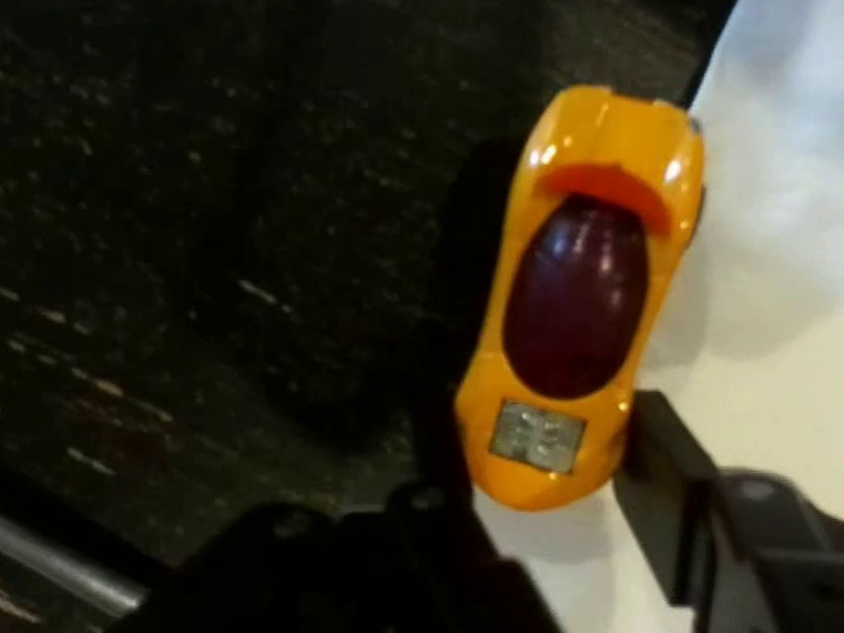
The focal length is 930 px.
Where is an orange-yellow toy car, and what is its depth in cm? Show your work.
Location: (606, 197)
Edges: (506, 504), (637, 101)
Size in the image = sqrt((637 - 506)^2 + (504 - 101)^2) = 424 px
Actual size ≈ 6.7 cm
Depth = focal length * actual size / size in the image = 930 * 6.7 / 424 = 14.7 cm
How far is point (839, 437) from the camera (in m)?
0.19
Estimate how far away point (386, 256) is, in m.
0.18
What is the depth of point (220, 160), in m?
0.17
